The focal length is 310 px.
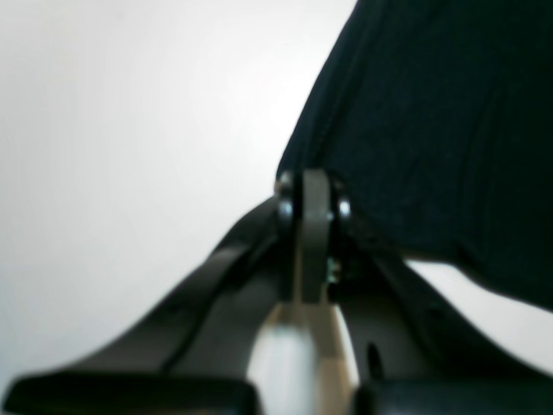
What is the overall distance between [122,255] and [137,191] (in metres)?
0.028

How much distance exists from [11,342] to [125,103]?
0.370 feet

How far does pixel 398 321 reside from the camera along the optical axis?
0.063 metres

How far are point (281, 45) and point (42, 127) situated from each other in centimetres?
11.6

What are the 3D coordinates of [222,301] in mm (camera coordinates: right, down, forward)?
(-11, 20, 68)

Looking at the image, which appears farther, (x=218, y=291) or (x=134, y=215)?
(x=134, y=215)

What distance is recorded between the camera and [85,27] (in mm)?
156

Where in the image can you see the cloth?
(477, 116)

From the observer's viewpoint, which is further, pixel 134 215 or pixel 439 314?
pixel 134 215

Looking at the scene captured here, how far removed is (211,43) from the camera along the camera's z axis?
0.492 feet

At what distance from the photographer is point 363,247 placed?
0.275 feet

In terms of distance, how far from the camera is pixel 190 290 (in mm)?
68

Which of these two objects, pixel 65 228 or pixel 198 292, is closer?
pixel 198 292

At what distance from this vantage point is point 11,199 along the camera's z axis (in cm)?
14.9

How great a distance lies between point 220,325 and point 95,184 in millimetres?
110

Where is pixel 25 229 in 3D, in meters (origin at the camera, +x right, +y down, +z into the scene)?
(-0.109, 0.010, 0.146)

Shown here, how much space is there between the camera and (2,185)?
0.150 m

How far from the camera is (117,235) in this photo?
14.2 centimetres
